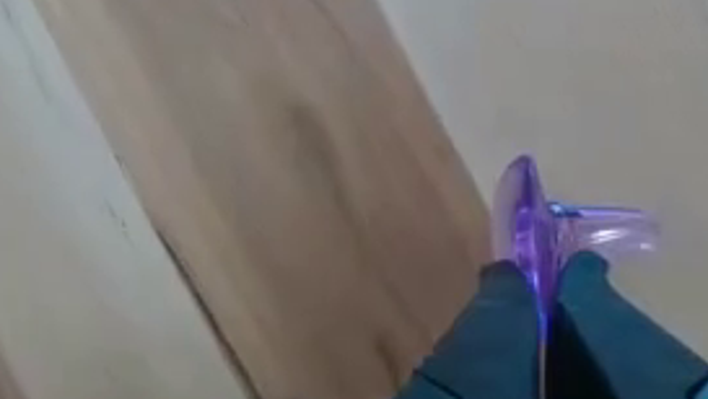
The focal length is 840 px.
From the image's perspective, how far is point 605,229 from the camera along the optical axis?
12.2cm

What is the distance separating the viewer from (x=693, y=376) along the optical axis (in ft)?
0.236

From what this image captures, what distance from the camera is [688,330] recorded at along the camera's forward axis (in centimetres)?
12.2

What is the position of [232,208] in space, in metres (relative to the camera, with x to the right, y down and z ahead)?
(-0.017, 0.001, 0.126)

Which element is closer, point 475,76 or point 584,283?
point 584,283

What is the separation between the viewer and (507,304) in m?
0.091

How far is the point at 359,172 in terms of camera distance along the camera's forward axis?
0.407ft

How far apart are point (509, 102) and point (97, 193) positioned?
0.061m

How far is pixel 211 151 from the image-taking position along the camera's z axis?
12.6cm

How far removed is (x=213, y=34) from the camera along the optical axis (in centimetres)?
12.5

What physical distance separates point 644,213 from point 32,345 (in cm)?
9.1

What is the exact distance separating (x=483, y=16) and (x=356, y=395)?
0.058 m

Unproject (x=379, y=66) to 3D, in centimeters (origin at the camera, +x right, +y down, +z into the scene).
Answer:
(0.4, -2.0, 12.3)

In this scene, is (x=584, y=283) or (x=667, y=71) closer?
(x=584, y=283)

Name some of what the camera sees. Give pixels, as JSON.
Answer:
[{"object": "tiny purple trinket", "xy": [530, 231]}]

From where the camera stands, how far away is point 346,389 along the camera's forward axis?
12.5 cm

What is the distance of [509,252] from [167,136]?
0.172 ft
